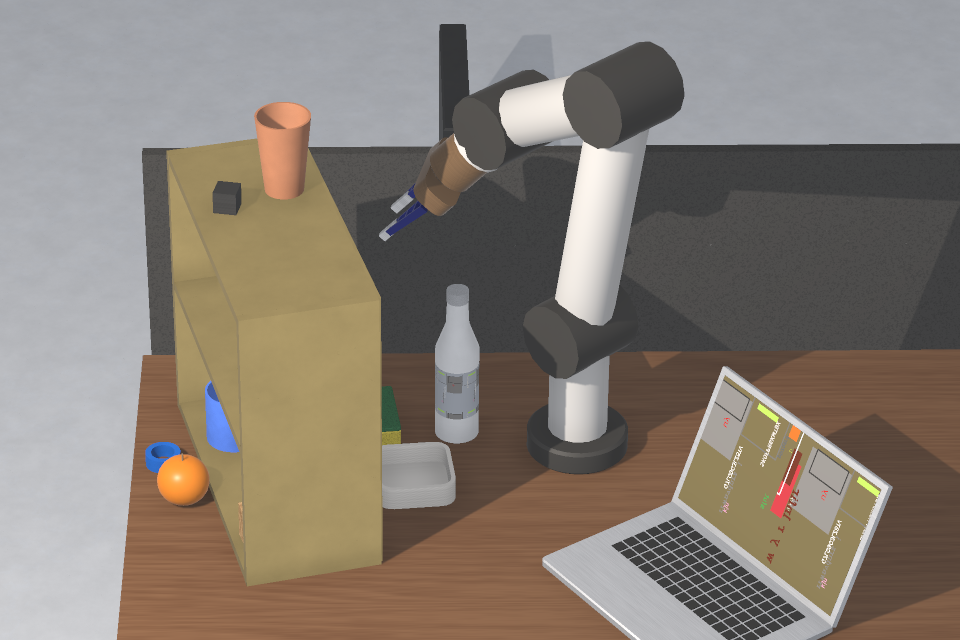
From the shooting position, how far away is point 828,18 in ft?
24.281

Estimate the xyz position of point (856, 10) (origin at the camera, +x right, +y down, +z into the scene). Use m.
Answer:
(0.772, -0.635, 7.431)

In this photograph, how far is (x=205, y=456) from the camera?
4.912 meters

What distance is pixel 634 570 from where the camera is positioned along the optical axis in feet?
15.448

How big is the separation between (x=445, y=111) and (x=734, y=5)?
3.778ft

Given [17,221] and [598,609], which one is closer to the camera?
[598,609]

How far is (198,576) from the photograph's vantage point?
4709 mm

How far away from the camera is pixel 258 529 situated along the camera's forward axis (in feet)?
15.248

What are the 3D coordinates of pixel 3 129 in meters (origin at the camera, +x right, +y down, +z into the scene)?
(-0.920, -0.368, 6.993)

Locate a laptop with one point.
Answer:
(737, 534)

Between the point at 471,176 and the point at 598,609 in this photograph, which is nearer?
the point at 598,609

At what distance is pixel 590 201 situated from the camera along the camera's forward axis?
15.335 ft

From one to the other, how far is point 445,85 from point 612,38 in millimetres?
834

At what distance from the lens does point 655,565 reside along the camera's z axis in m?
4.716

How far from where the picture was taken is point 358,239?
539.6cm

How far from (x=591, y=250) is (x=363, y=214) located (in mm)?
730

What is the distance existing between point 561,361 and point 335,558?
0.406 meters

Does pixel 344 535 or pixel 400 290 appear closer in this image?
pixel 344 535
